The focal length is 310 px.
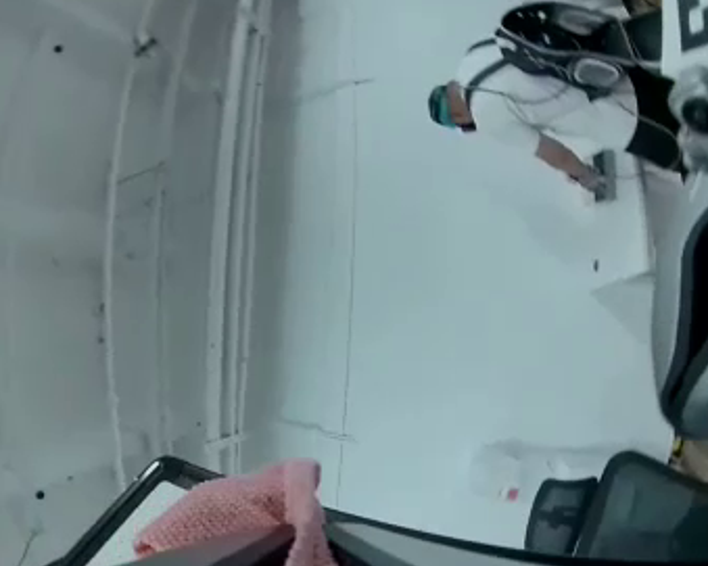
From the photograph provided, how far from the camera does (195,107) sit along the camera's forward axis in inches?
86.42

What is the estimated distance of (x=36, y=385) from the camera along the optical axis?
1199 mm

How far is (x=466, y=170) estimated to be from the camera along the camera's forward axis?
1788mm

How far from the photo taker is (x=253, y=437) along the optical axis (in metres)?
1.995

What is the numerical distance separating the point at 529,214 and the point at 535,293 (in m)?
0.414

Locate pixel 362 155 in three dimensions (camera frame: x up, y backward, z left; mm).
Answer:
(784, -1973, -63)

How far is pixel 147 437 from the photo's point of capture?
1.830m

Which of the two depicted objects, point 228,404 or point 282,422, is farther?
point 282,422

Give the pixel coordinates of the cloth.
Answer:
(247, 508)

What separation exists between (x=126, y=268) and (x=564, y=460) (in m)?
2.957

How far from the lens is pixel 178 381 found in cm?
187.8

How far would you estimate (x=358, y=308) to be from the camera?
188.3 cm

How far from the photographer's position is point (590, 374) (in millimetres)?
1431

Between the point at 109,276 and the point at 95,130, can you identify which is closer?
the point at 109,276

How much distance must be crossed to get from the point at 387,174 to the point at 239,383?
1.481m

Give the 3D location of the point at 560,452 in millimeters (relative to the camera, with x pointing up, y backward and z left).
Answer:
(-815, -1403, -1135)

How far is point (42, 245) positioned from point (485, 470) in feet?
9.427
